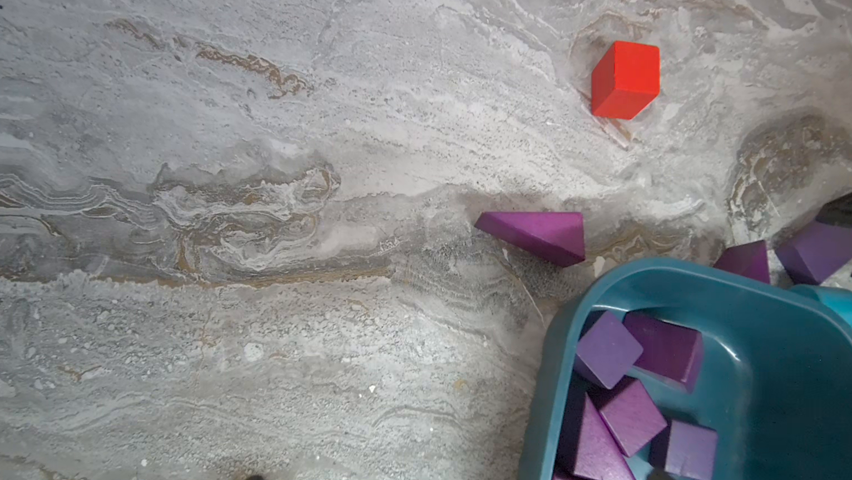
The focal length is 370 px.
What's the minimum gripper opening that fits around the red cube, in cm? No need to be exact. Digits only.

4

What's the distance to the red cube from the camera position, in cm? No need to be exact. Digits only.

22

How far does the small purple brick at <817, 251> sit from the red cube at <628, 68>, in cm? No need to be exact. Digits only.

17

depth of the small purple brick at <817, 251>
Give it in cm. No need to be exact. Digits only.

24

